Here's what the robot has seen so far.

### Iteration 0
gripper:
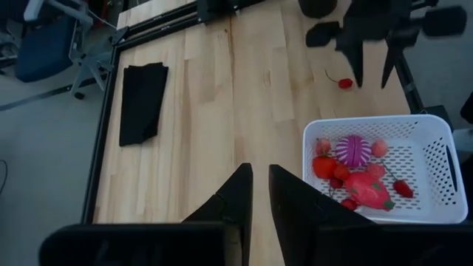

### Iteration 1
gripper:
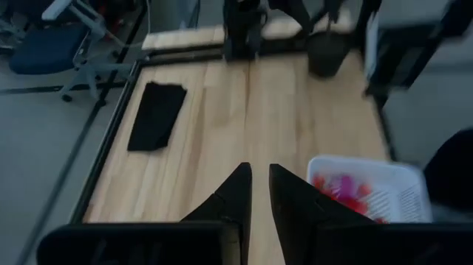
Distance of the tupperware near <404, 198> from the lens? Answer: 467 millimeters
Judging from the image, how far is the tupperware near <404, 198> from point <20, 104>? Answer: 3108 millimeters
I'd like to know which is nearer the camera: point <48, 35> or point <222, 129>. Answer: point <222, 129>
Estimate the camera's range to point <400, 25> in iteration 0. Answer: 309 millimeters
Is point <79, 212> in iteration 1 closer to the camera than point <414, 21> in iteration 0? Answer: no
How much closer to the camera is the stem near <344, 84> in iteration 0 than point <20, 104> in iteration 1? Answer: 1838 millimeters
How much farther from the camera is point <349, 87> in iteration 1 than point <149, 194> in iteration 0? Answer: 99 millimeters
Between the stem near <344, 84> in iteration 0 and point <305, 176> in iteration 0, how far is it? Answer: 228 millimeters
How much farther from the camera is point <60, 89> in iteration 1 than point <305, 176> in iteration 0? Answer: 1954 millimeters
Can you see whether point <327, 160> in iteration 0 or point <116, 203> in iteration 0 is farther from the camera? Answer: point <116, 203> in iteration 0
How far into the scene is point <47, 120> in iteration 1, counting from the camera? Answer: 2133 millimeters
